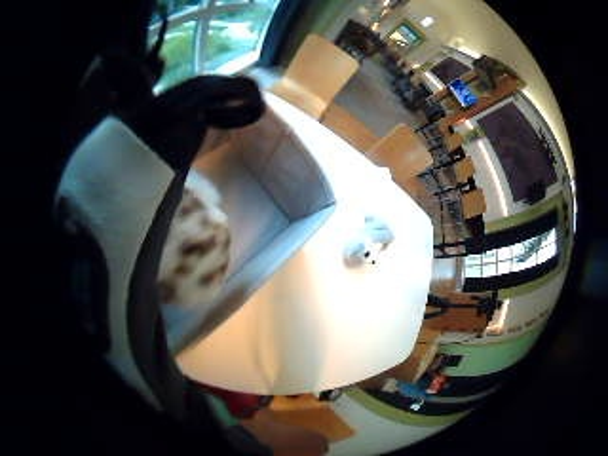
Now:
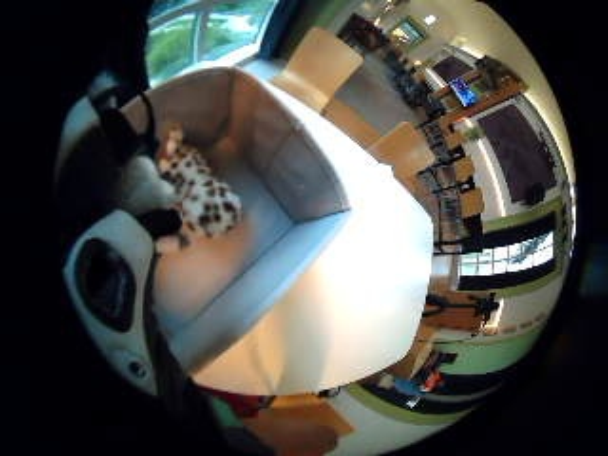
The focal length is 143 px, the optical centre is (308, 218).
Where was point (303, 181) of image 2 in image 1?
[294, 180]
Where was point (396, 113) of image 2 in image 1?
[395, 116]
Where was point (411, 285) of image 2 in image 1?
[412, 286]
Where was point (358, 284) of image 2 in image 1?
[355, 283]
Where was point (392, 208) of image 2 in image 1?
[389, 208]
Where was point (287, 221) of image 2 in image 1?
[284, 220]
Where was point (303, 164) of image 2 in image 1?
[293, 164]
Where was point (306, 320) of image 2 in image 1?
[303, 318]
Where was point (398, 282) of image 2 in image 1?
[397, 282]
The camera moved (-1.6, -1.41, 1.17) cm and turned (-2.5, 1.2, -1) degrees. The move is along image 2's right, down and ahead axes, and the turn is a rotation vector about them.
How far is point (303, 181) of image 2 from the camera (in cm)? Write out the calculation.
Match in image 1: (294, 180)
Lens distortion: small
Without the rotation = (294, 180) rotated by (2.5, -1.2, 1) degrees = (292, 173)
Shift in x = 292 - 303 = -11 px
Pixels from centre = 292 - 308 = -16 px
Depth = (focal length * move right - pixels from centre * move ahead) / shift = (143 * (-1.6) - (-16) * 1.17) / (-11) = (-228.8 - (-18.72)) / (-11) = -210.08 / (-11) = 19.1 cm
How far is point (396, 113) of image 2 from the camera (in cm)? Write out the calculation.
Match in image 1: (395, 116)
Lens distortion: too large to triangulate
Depth ~ 238.0 cm
